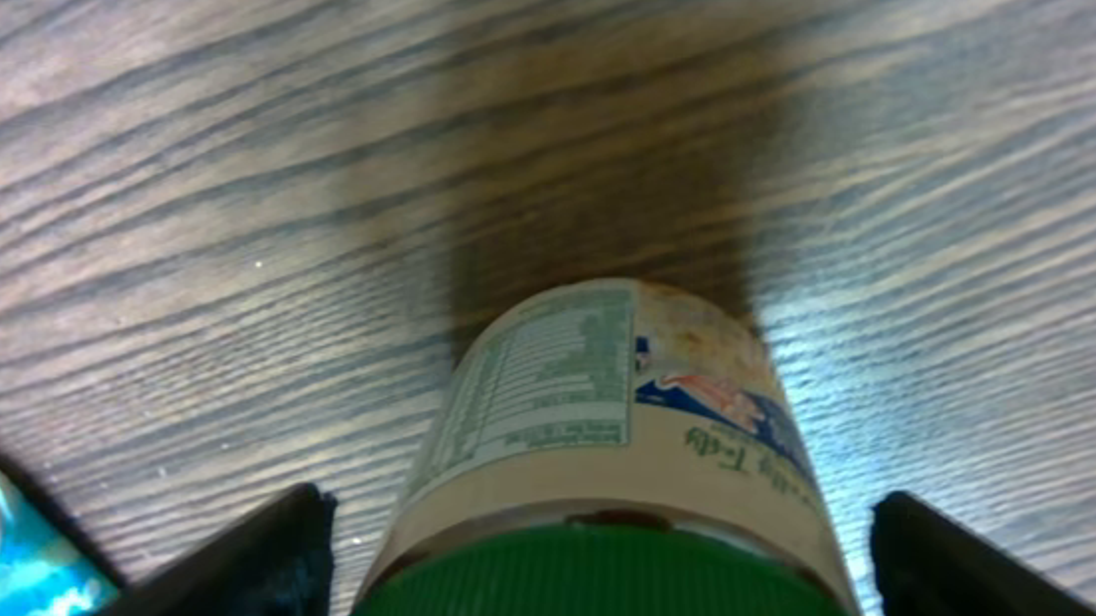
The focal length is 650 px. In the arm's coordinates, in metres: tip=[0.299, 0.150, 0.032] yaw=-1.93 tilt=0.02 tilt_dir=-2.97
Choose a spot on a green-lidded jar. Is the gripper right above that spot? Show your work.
Green-lidded jar: pixel (610, 519)
Going straight down, the gripper lands at: (618, 373)
Offset right in the picture ≈ -0.001 m
Offset up in the picture ≈ 0.023 m (measured parallel to the ground, though from here the point appears below the landing spot)
Picture right, in the arm's axes = (cos(yaw), sin(yaw)) = (cos(-1.93), sin(-1.93)) = (-0.352, -0.936)
Picture up, in the arm's axes = (-sin(yaw), cos(yaw)) = (0.936, -0.352)
Move = offset right × picture right + offset up × picture up = -0.001 × (-0.352, -0.936) + 0.023 × (0.936, -0.352) = (0.022, -0.007) m
Goal = tip + move = (0.299, 0.150) + (0.022, -0.007) = (0.321, 0.143) m
Distance to move = √(0.022² + (-0.007)²) = 0.023 m
Lined up (within 0.02 m)? 0.023 ≥ 0.02, so no
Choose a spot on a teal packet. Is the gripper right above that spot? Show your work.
Teal packet: pixel (50, 587)
Going straight down, the gripper lands at: (618, 373)
Offset right in the picture ≈ -0.128 m
Offset up in the picture ≈ -0.050 m
Picture right, in the arm's axes = (cos(yaw), sin(yaw)) = (cos(-1.93), sin(-1.93)) = (-0.352, -0.936)
Picture up, in the arm's axes = (-sin(yaw), cos(yaw)) = (0.936, -0.352)
Move = offset right × picture right + offset up × picture up = -0.128 × (-0.352, -0.936) + (-0.050) × (0.936, -0.352) = (-0.002, 0.137) m
Goal = tip + move = (0.299, 0.150) + (-0.002, 0.137) = (0.297, 0.287) m
Distance to move = √((-0.002)² + 0.137²) = 0.137 m
Lined up (within 0.02 m)? 0.137 ≥ 0.02, so no
